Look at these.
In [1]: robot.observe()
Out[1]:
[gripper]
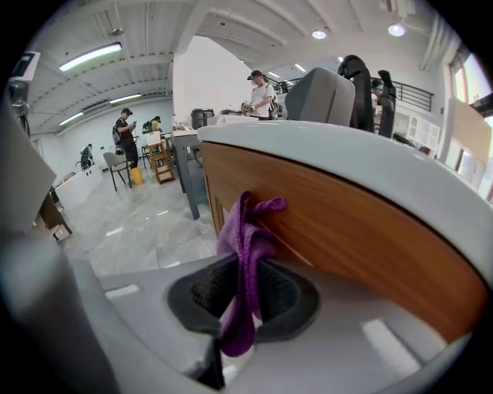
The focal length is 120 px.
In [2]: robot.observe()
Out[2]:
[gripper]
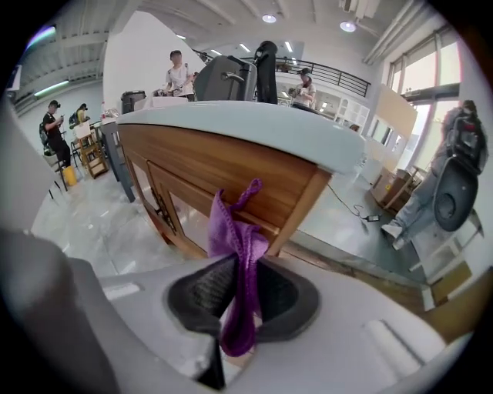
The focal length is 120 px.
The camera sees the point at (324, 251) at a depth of 609 mm.
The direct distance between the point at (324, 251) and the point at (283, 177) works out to 780 mm.
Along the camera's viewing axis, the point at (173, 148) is 145 mm out.
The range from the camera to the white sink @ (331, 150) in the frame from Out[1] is 55 mm.
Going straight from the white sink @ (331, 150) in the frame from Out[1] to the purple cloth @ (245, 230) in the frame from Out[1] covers 92 mm.
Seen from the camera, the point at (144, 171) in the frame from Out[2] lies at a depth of 258 mm.
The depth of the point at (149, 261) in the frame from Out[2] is 589 mm.
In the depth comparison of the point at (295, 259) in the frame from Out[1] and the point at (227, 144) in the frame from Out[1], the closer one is the point at (295, 259) in the frame from Out[1].
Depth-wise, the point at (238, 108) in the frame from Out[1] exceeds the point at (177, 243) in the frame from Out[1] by 2550 mm.
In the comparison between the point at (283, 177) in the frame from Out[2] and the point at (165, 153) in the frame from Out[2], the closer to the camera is the point at (283, 177) in the frame from Out[2].
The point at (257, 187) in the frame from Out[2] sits 120 mm from the camera.
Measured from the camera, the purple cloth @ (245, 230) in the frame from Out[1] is 107 mm away.
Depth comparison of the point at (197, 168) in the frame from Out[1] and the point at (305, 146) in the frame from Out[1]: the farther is the point at (197, 168) in the frame from Out[1].
